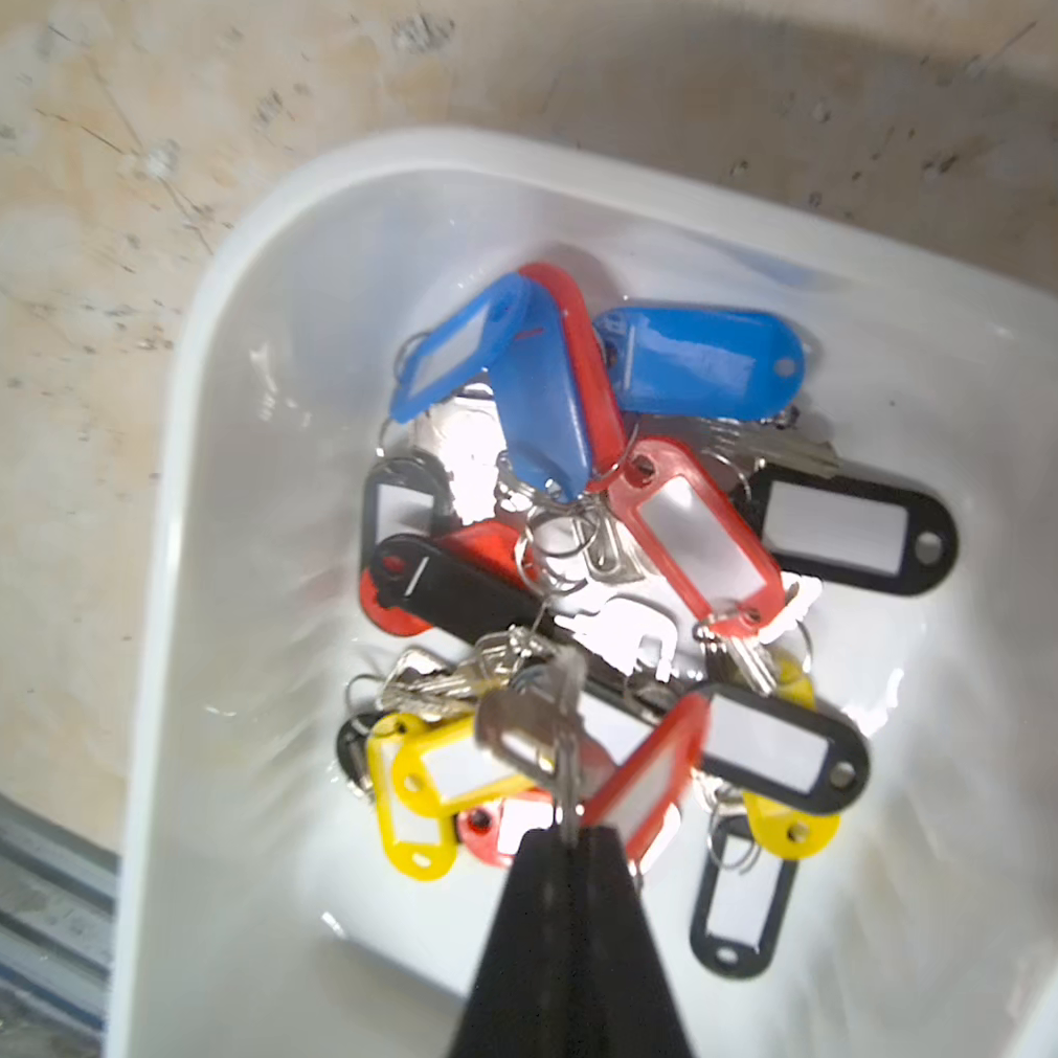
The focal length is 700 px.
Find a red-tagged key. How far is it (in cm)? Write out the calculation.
Position in the image: (667, 500)
Edges: (629, 453), (764, 624)
Size in the image = √((764 - 629)² + (624 - 453)²) = 218 px
Physical size ≈ 4.7 cm
Depth = focal length · physical size / size in the image = 700 · 4.7 / 218 = 15.1 cm
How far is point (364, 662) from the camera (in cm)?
19.5
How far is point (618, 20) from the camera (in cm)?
15.0
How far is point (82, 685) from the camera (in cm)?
22.7
